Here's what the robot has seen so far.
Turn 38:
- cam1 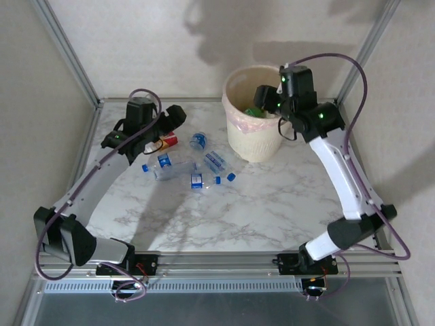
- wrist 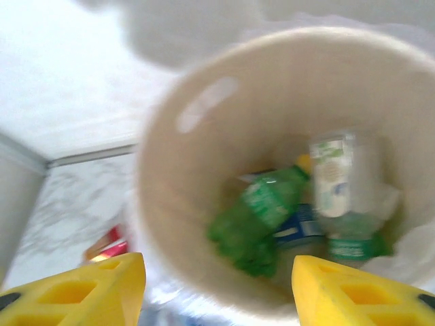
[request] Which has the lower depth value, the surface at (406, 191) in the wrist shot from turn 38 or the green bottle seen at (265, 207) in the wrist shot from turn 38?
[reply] That's the surface at (406, 191) in the wrist shot from turn 38.
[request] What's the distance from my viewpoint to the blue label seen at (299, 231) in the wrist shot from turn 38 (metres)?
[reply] The camera is 0.336 m from the blue label seen at (299, 231) in the wrist shot from turn 38.
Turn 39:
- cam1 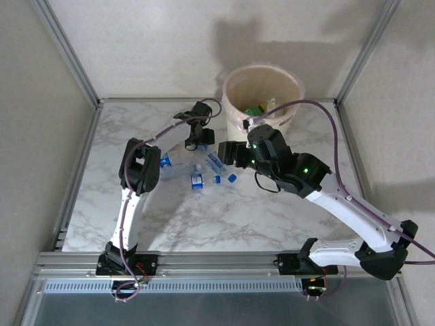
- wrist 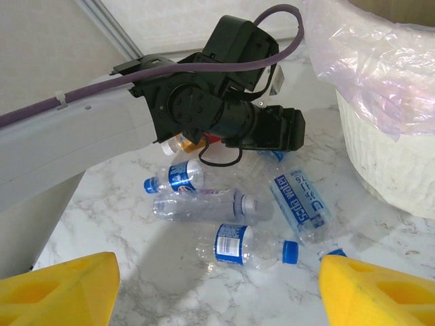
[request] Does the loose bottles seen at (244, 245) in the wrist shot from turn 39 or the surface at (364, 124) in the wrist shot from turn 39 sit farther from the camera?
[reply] The loose bottles seen at (244, 245) in the wrist shot from turn 39, I'd say.
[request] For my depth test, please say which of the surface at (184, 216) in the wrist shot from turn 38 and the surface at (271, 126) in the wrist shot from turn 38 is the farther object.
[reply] The surface at (271, 126) in the wrist shot from turn 38, by depth.
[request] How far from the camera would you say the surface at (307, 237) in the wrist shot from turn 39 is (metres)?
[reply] Close to 0.365 m.
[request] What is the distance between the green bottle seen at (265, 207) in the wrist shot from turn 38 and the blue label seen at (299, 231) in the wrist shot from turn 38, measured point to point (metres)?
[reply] Somewhere around 0.065 m.
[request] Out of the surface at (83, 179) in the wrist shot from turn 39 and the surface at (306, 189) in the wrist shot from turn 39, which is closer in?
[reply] The surface at (306, 189) in the wrist shot from turn 39 is nearer the lens.
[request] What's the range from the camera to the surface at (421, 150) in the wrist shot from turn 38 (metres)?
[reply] It's about 0.227 m away.
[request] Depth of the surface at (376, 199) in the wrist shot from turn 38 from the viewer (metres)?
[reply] Maybe 0.251 m.
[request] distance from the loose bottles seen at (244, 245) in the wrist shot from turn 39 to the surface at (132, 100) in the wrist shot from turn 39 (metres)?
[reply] roughly 0.251 m
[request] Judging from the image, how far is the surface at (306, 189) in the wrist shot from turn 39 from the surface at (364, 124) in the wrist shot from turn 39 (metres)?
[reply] Best guess: 0.146 m.
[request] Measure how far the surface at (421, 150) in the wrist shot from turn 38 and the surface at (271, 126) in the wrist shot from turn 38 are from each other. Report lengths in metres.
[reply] About 0.188 m, straight-line.
